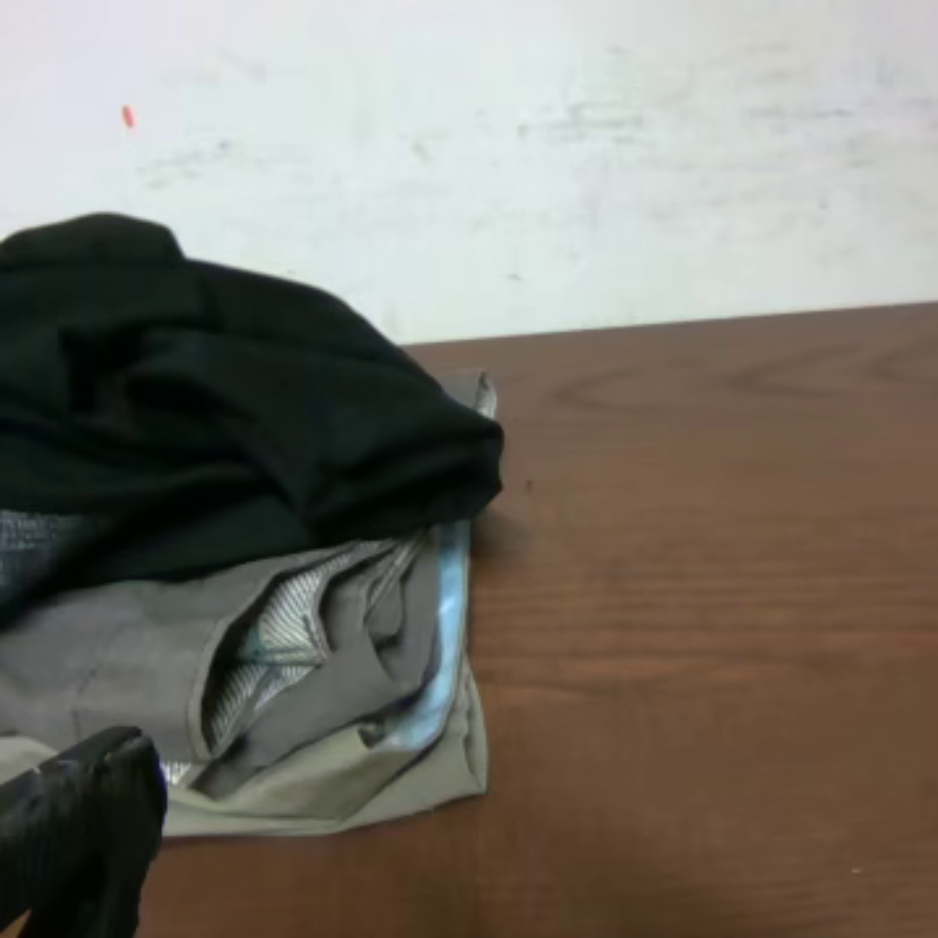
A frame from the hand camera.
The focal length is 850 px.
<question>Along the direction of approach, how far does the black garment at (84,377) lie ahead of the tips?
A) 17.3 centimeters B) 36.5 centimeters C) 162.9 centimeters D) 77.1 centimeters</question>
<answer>A</answer>
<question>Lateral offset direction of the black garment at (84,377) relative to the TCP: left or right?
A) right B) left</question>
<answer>B</answer>
